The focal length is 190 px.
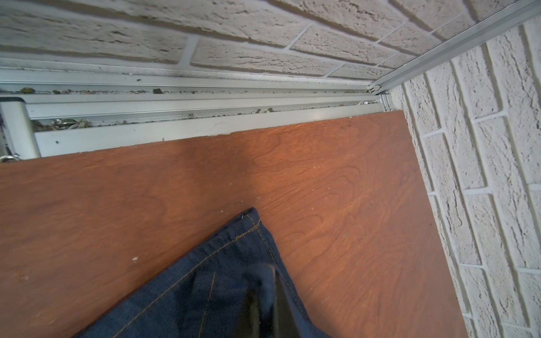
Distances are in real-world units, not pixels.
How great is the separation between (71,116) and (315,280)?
266 millimetres

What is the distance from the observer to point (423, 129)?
486mm

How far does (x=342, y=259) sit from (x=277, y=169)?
0.148 meters

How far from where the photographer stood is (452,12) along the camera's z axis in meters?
0.277

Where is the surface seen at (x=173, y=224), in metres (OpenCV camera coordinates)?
(-0.070, 0.035, 0.144)

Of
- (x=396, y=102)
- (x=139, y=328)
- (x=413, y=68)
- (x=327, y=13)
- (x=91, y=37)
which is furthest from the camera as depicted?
(x=396, y=102)

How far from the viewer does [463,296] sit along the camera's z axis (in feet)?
1.646

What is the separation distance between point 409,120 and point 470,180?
0.186 meters

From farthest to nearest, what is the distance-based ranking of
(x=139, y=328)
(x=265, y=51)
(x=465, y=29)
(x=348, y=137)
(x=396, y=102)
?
(x=396, y=102) → (x=465, y=29) → (x=348, y=137) → (x=265, y=51) → (x=139, y=328)

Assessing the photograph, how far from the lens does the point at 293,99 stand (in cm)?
30.2

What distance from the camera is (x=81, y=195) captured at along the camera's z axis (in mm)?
117

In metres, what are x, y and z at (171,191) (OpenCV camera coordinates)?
(-0.073, 0.012, 0.147)

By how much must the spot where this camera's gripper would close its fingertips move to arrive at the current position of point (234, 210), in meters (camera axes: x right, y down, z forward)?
(-0.029, -0.020, 0.080)

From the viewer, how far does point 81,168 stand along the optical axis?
0.394 feet

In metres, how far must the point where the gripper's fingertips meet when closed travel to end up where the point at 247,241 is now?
0.072

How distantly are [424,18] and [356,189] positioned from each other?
245mm

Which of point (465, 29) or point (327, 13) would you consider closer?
point (327, 13)

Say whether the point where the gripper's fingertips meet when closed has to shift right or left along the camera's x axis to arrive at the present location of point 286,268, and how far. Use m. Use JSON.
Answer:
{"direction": "right", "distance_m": 0.023}

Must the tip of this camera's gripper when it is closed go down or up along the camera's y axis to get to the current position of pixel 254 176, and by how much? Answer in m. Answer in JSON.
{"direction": "up", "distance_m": 0.049}

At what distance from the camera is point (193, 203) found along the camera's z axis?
15.5 cm

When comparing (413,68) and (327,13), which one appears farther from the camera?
(413,68)

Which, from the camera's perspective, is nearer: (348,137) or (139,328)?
(139,328)

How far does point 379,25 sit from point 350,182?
201 mm

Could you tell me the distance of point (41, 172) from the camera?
0.110 meters

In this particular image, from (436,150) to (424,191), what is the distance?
0.101 metres

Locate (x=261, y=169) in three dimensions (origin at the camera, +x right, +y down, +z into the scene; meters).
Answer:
(-0.005, -0.005, 0.200)

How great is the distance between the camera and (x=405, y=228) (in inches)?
15.42
